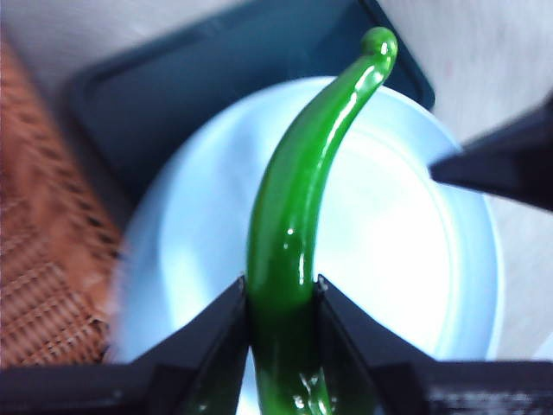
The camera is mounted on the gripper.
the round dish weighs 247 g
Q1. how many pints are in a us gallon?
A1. there are 8 pints in a us gallon.

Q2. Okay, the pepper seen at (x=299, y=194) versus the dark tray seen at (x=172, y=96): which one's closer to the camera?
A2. pepper

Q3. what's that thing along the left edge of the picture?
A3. it looks like a brown basket.

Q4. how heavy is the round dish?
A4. 247 g

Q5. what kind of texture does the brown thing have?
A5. a woven, wicker-like texture

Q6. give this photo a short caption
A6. shiny green pepper held by a gripper

